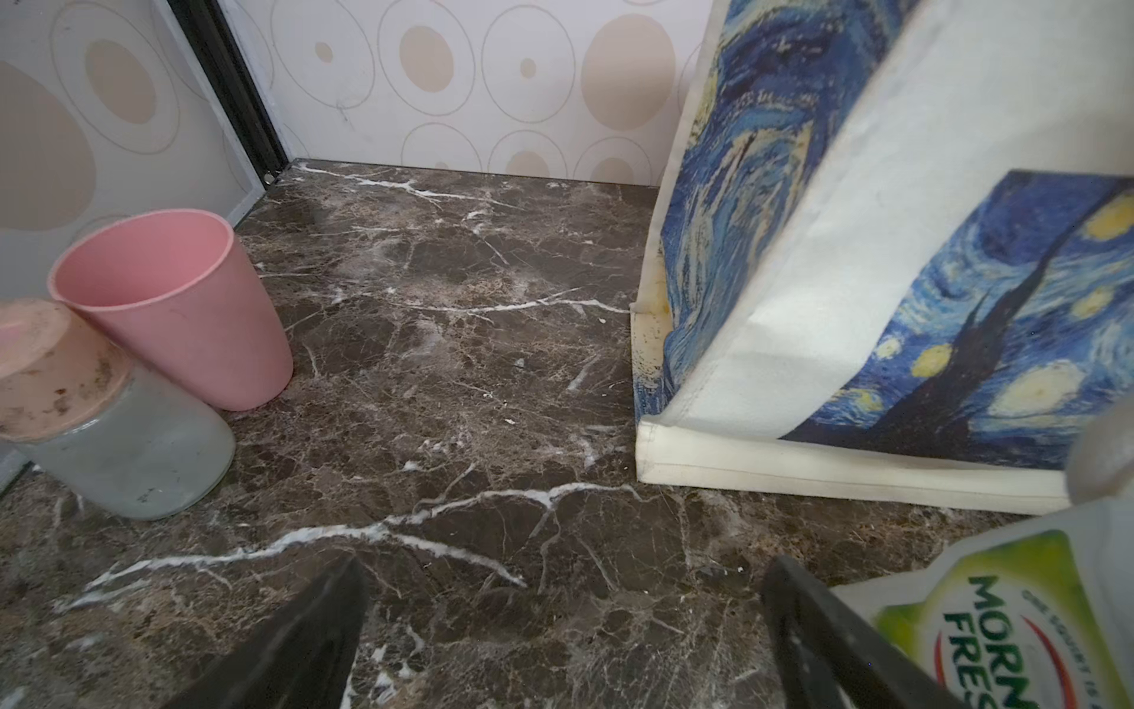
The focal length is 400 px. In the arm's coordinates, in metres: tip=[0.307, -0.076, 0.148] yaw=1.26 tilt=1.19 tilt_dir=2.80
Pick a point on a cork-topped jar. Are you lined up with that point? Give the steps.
Cork-topped jar: pixel (96, 417)
Where the gripper would land if it went straight down: (539, 656)
Gap right in the picture ≈ -0.207 m
Gap up in the picture ≈ 0.074 m
Picture right, in the arm's axes = (cos(yaw), sin(yaw)) = (cos(1.26), sin(1.26)) = (0.306, 0.952)
Picture up, in the arm's axes = (-sin(yaw), cos(yaw)) = (-0.952, 0.306)
Move = gap right * picture right + gap up * picture up = -0.207 * (0.306, 0.952) + 0.074 * (-0.952, 0.306) = (-0.134, -0.174) m
Goal = tip + move = (0.307, -0.076) + (-0.134, -0.174) = (0.173, -0.250) m
Length of the move = sqrt((-0.134)^2 + (-0.174)^2) = 0.220 m
Lined up (within 0.02 m)? 0.220 >= 0.02, so no
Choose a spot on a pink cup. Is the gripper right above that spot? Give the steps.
Pink cup: pixel (159, 276)
Where the gripper would land if it went straight down: (539, 656)
Gap right in the picture ≈ -0.236 m
Gap up in the picture ≈ 0.165 m
Picture right, in the arm's axes = (cos(yaw), sin(yaw)) = (cos(1.26), sin(1.26)) = (0.306, 0.952)
Picture up, in the arm's axes = (-sin(yaw), cos(yaw)) = (-0.952, 0.306)
Move = gap right * picture right + gap up * picture up = -0.236 * (0.306, 0.952) + 0.165 * (-0.952, 0.306) = (-0.229, -0.174) m
Goal = tip + move = (0.307, -0.076) + (-0.229, -0.174) = (0.078, -0.250) m
Length of the move = sqrt((-0.229)^2 + (-0.174)^2) = 0.288 m
Lined up (within 0.02 m)? 0.288 >= 0.02, so no
